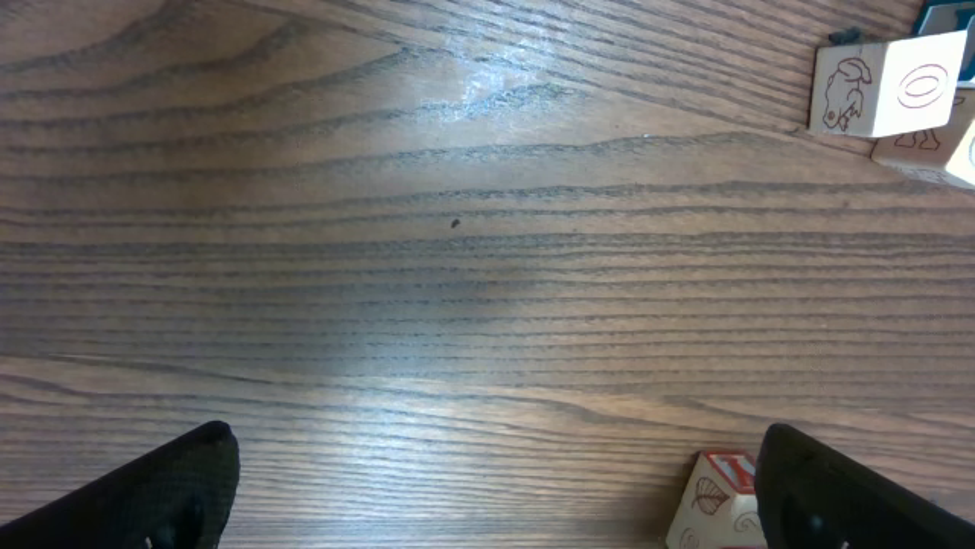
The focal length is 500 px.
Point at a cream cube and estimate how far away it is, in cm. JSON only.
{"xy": [885, 83], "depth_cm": 16.1}
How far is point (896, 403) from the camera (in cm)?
26.5
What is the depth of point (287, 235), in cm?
16.8
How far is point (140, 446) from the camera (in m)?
0.183
